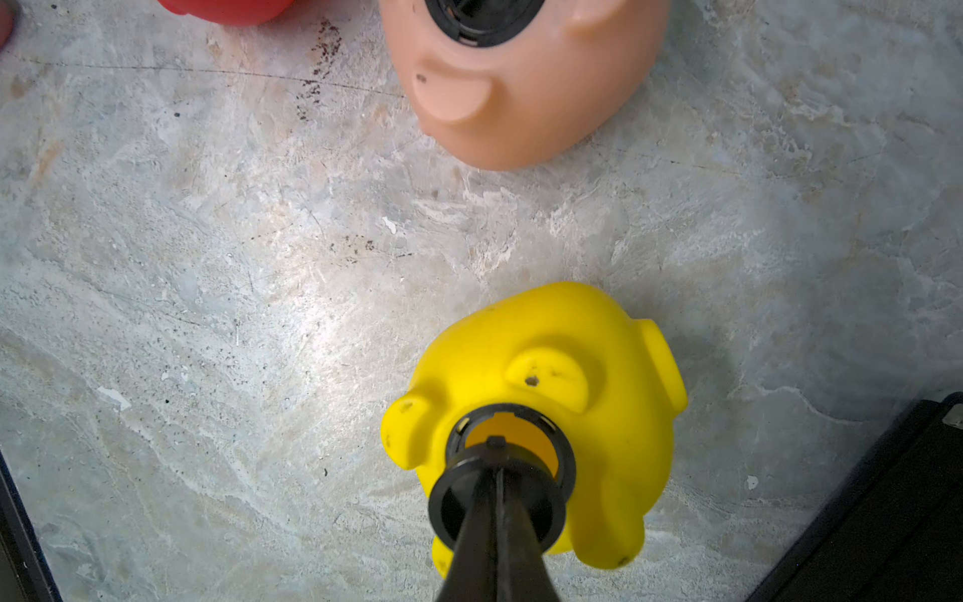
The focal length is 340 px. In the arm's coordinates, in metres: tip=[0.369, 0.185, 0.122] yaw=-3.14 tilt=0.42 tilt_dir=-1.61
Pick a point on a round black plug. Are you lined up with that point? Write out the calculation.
Round black plug: at (454, 500)
Spot straight below the gripper: (487, 372)
Offset right in the picture ≈ -0.010 m
Offset up in the picture ≈ -0.001 m
Picture right, in the arm's axes = (cos(yaw), sin(yaw)) = (cos(-3.14), sin(-3.14)) = (-1.000, -0.002)
Picture up, in the arm's axes = (-sin(yaw), cos(yaw)) = (0.002, -1.000)
Move = offset right × picture right + offset up × picture up = -0.010 × (-1.000, -0.002) + (-0.001) × (0.002, -1.000) = (0.010, 0.001) m
Target = tip + move = (0.369, 0.185) + (0.010, 0.001) = (0.379, 0.186) m
Length of the move = √(0.010² + 0.001²) = 0.010 m
Lined up (within 0.02 m)? 0.010 < 0.02, so yes
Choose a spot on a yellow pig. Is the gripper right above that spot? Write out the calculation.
Yellow pig: at (615, 418)
Spot straight below the gripper: (487, 372)
Offset right in the picture ≈ 0.044 m
Offset up in the picture ≈ 0.010 m, ignoring height (the point only appears below the landing spot because of the viewpoint)
Picture right, in the arm's axes = (cos(yaw), sin(yaw)) = (cos(-3.14), sin(-3.14)) = (-1.000, -0.002)
Picture up, in the arm's axes = (-sin(yaw), cos(yaw)) = (0.002, -1.000)
Move = offset right × picture right + offset up × picture up = 0.044 × (-1.000, -0.002) + 0.010 × (0.002, -1.000) = (-0.044, -0.010) m
Target = tip + move = (0.369, 0.185) + (-0.044, -0.010) = (0.325, 0.175) m
Length of the move = √((-0.044)² + (-0.010)²) = 0.045 m
Lined up (within 0.02 m)? 0.045 ≥ 0.02, so no
